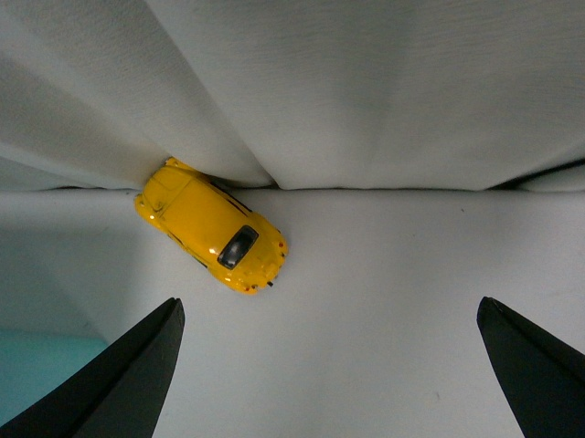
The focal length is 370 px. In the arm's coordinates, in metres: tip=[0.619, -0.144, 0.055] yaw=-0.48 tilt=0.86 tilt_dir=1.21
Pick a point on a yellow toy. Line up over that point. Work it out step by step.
Yellow toy: pixel (230, 239)
Where the gripper would land: (330, 328)
Offset right in the picture ~ -0.055 m
Offset up in the picture ~ 0.046 m
Picture right, in the arm's axes = (cos(yaw), sin(yaw)) = (cos(-0.48), sin(-0.48)) = (0.887, -0.462)
Picture up, in the arm's axes = (-sin(yaw), cos(yaw)) = (0.462, 0.887)
Move = offset right * picture right + offset up * picture up = -0.055 * (0.887, -0.462) + 0.046 * (0.462, 0.887) = (-0.028, 0.066) m
Goal = tip + move = (0.619, -0.144) + (-0.028, 0.066) = (0.591, -0.078) m
Length of the move = sqrt((-0.028)**2 + 0.066**2) = 0.072 m
Lined up already (within 0.02 m)? 0.072 >= 0.02, so no
